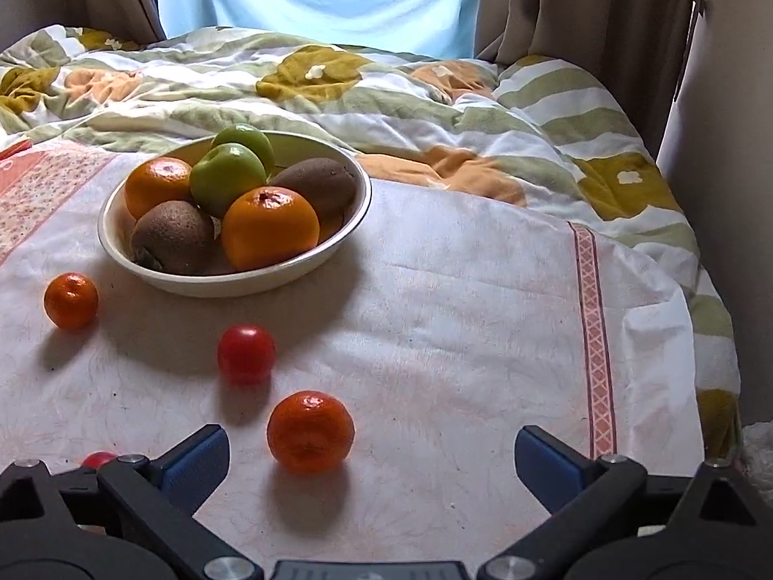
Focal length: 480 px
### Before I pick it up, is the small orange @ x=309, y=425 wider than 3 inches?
No.

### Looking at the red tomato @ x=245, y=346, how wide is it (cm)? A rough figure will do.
3 centimetres.

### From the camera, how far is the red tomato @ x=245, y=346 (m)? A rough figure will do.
0.24 metres.

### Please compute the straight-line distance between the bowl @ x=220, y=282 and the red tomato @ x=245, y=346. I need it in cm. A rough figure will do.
4 centimetres.

